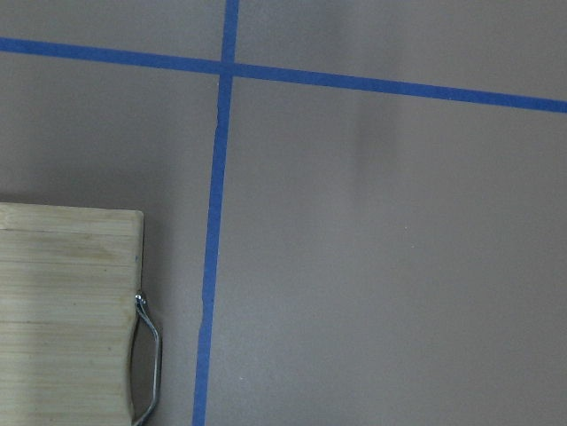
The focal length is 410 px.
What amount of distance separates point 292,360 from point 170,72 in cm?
25.4

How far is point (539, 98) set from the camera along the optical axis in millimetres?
353

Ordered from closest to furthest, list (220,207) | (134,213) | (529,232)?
(134,213)
(220,207)
(529,232)

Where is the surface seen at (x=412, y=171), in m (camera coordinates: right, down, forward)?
(0.108, -0.034, 0.345)

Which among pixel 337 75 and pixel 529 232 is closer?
pixel 337 75

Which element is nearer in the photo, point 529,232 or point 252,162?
point 252,162

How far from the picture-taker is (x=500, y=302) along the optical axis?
36.0cm

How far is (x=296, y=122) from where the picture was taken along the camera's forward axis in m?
0.333

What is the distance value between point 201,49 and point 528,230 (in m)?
0.316

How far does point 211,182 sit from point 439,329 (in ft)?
0.762

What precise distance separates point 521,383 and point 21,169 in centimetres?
45.7

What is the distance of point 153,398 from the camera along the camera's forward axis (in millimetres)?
329

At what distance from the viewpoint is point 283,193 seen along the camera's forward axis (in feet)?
1.100

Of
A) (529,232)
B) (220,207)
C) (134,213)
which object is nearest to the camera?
(134,213)

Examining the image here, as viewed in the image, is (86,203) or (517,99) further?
(517,99)

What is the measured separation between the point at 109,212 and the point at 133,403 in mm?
155

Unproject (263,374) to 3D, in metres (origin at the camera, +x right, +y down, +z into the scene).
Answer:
(-0.018, 0.135, 0.341)

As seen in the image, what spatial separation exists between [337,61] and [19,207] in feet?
0.874

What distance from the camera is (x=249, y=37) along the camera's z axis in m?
0.326

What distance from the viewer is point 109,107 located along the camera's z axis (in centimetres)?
31.8

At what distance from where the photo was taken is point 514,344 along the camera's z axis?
36.3cm

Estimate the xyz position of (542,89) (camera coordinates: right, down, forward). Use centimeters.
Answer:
(22.3, -10.6, 35.3)

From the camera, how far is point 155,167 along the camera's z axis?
1.062 ft
